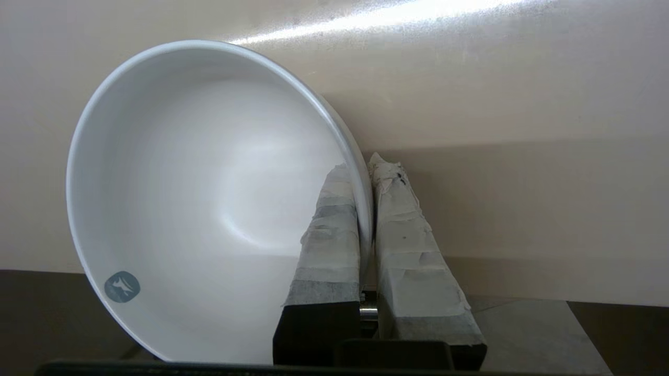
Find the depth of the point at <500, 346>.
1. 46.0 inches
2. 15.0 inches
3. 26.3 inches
1
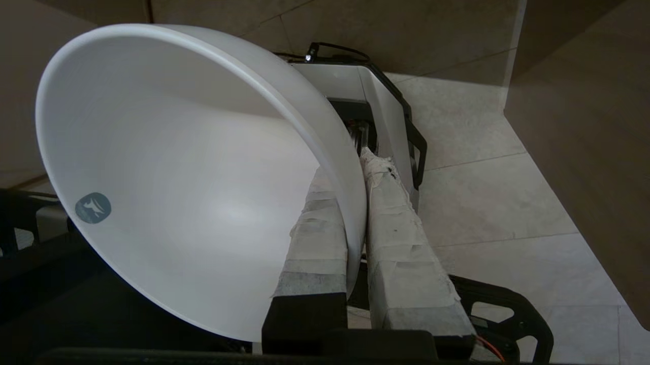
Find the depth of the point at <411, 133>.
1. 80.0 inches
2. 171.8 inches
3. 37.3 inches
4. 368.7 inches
3
